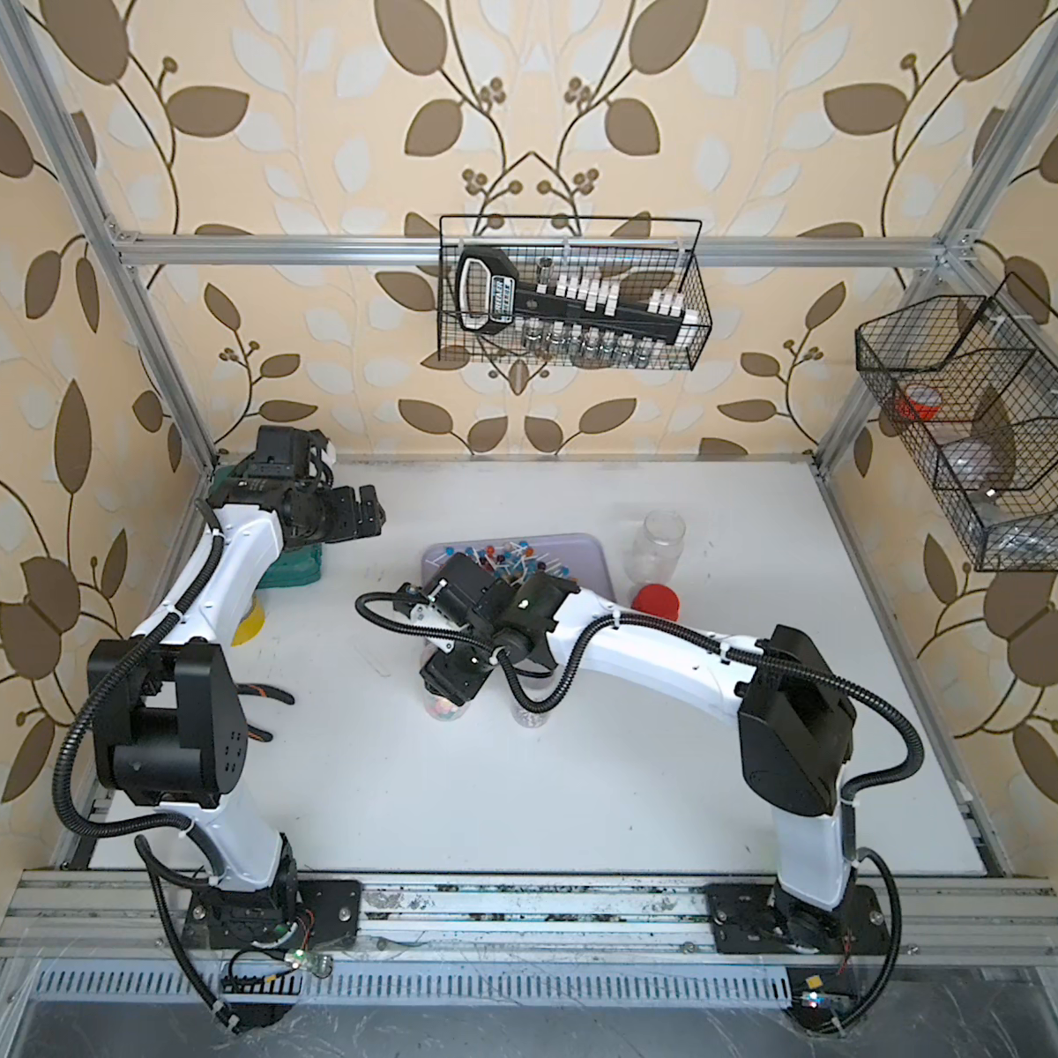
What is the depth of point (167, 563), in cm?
113.8
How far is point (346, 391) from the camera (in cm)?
114.3
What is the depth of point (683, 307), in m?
0.825
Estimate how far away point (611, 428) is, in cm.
120.9
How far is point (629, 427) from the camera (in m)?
1.209
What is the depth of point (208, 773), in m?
0.477
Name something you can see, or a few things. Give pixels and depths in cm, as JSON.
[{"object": "black socket set rail", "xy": [488, 296], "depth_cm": 87.6}]
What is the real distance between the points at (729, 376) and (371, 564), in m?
0.693
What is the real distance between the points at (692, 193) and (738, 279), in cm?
16.3
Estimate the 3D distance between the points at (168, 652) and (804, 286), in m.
0.999
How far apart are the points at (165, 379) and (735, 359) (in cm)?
96.4
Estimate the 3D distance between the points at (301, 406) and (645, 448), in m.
0.648
